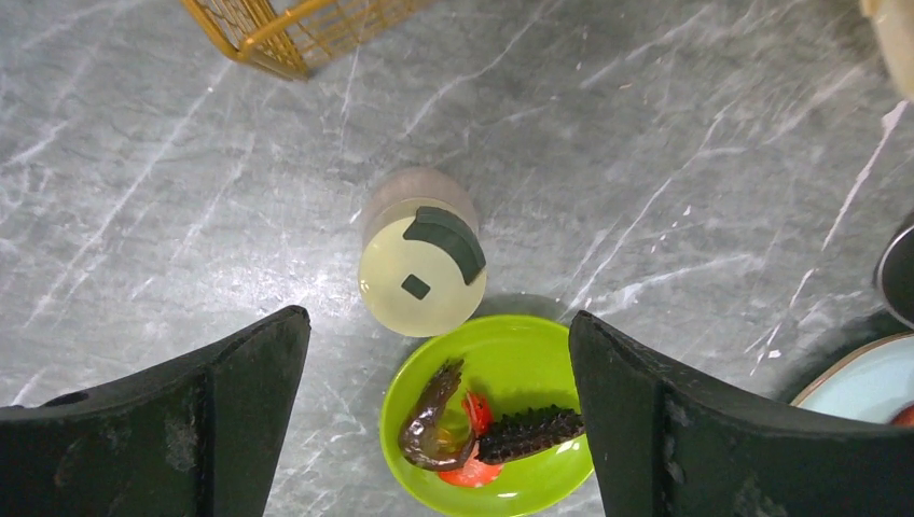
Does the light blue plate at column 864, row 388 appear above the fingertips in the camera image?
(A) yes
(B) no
B
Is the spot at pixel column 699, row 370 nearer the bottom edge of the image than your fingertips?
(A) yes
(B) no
A
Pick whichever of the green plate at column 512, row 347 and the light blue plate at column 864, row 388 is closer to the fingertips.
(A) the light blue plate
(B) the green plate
B
